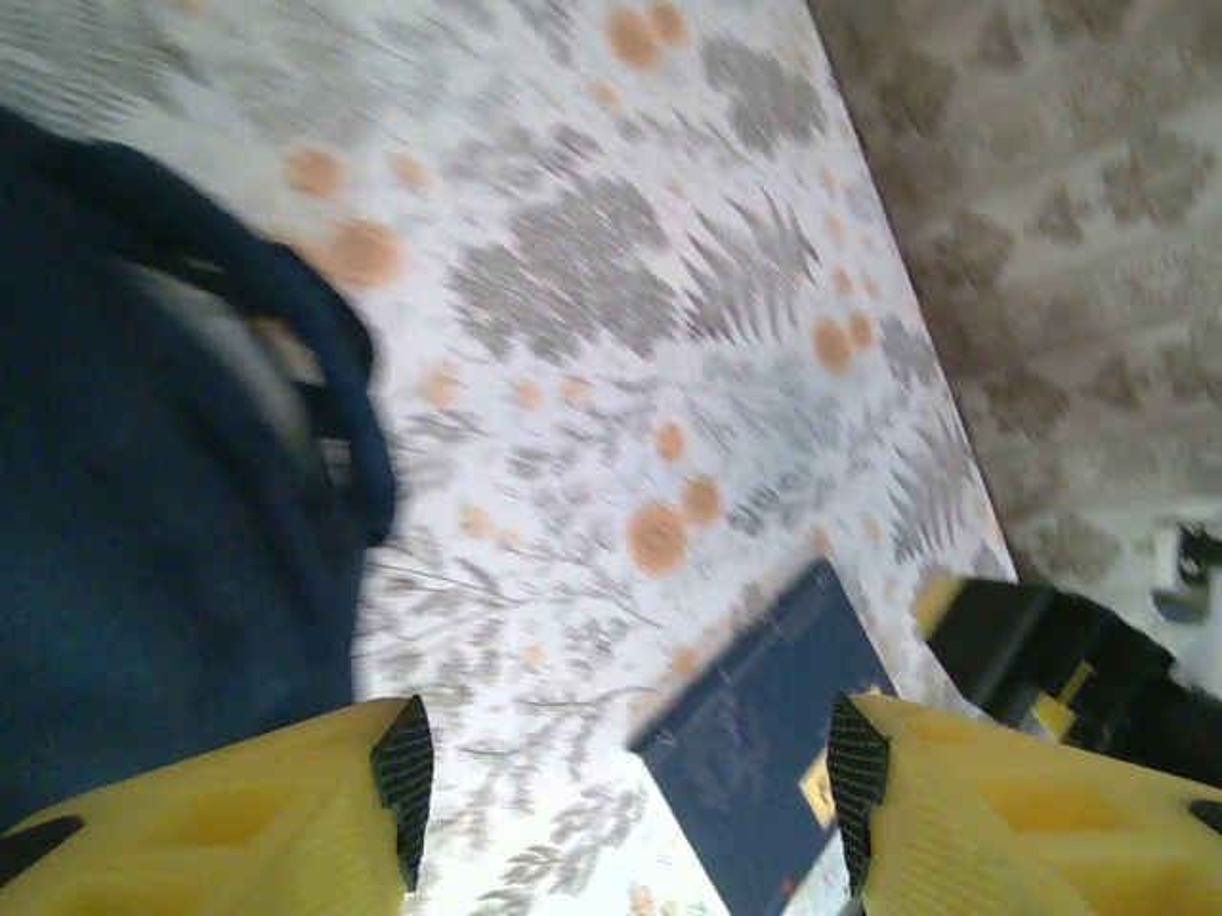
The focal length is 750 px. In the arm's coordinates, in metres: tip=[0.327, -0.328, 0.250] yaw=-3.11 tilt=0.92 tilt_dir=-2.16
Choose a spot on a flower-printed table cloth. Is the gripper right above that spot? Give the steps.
Flower-printed table cloth: at (631, 249)
Spot straight below the gripper: (248, 681)
Error right in the picture ~ 0.176 m
Error up in the picture ~ 0.233 m
Picture right, in the arm's axes = (cos(yaw), sin(yaw)) = (cos(-3.11), sin(-3.11)) = (-1.000, -0.032)
Picture up, in the arm's axes = (-sin(yaw), cos(yaw)) = (0.032, -1.000)
Move = error right * picture right + error up * picture up = 0.176 * (-1.000, -0.032) + 0.233 * (0.032, -1.000) = (-0.169, -0.239) m
New position = tip + move = (0.327, -0.328) + (-0.169, -0.239) = (0.158, -0.567) m
Length of the move = sqrt((-0.169)**2 + (-0.239)**2) = 0.293 m
Lined up (within 0.02 m)? 0.293 >= 0.02, so no
